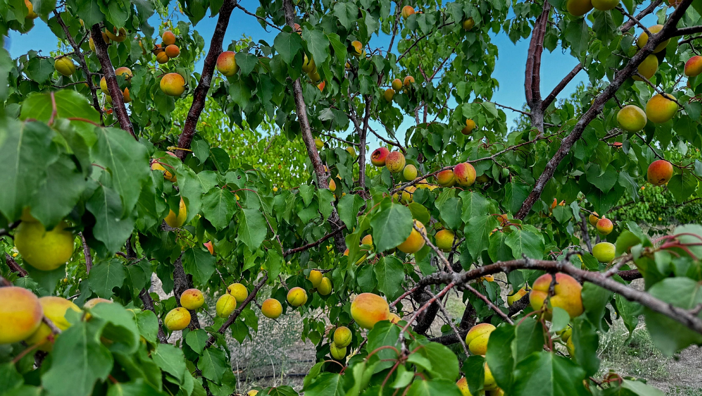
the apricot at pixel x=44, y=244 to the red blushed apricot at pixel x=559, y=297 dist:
456 mm.
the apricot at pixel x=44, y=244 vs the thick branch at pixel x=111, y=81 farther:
The thick branch.
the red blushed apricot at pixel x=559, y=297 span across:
47 mm.
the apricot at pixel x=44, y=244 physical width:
46 mm.
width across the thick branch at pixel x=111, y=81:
24 mm.
